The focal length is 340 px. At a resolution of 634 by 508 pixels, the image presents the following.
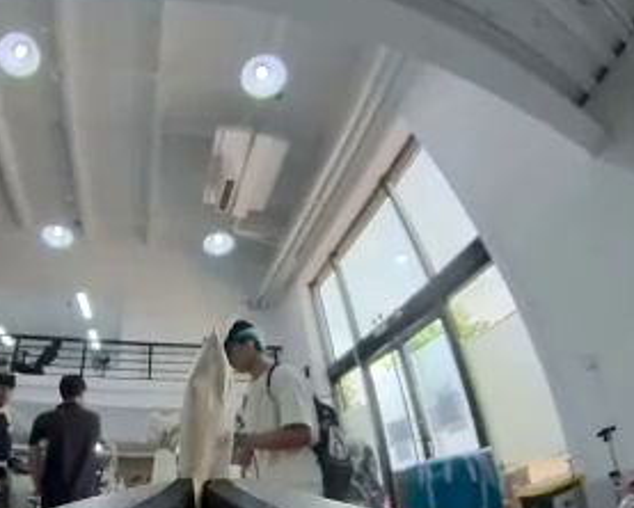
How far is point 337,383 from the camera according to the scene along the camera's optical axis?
5061 millimetres

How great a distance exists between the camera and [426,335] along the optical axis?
3888 millimetres

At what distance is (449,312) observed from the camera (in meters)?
3.652

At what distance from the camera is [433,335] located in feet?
12.510

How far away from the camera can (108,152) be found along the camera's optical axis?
463.3 cm

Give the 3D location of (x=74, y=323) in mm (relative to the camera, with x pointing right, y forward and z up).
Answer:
(-4202, 4971, -1164)

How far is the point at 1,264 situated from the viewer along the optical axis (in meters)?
4.396

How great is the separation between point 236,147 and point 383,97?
6.204ft

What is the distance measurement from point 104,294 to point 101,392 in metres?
1.789

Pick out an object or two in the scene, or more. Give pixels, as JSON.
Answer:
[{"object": "toothbrush", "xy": [202, 390]}]

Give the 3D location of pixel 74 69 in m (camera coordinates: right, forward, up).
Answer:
(-2.937, 3.623, 2.613)

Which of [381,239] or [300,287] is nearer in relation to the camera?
[381,239]

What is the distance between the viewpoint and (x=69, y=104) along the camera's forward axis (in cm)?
382.0

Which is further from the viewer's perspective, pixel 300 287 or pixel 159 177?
pixel 300 287

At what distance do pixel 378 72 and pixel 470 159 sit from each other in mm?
1416

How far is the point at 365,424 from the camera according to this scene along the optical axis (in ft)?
14.192

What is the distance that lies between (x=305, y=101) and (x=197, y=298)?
3.643 metres

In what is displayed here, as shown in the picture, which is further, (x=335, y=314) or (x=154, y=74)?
(x=335, y=314)
